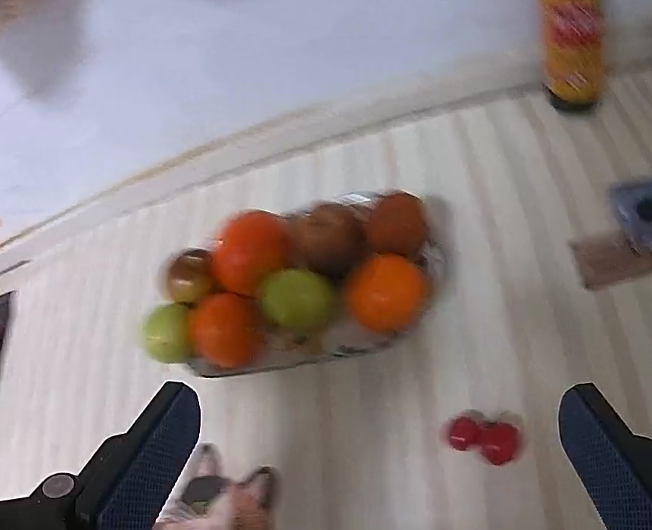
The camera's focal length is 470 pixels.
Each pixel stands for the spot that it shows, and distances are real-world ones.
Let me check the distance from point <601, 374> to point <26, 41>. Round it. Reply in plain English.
Point <601, 374> and point <26, 41> sit about 62 cm from each other.
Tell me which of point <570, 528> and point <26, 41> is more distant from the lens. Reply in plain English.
Comparing point <26, 41> and point <570, 528>, the more distant object is point <26, 41>.
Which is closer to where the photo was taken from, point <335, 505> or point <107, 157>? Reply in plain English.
In the depth comparison of point <335, 505> and point <107, 157>, the closer one is point <335, 505>.
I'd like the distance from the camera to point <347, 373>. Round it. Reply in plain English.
Along the camera's viewing axis, point <347, 373> is 39 cm out.
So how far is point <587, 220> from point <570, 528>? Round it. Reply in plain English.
The distance of point <587, 220> from point <570, 528> is about 26 cm.
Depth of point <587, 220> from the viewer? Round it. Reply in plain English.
From the viewpoint of this photo, point <587, 220> is 37 cm away.
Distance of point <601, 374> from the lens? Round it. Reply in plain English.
Point <601, 374> lies at roughly 30 cm from the camera.
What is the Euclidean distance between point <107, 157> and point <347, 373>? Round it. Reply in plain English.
Going straight from point <107, 157> to point <347, 373> covers 41 cm.
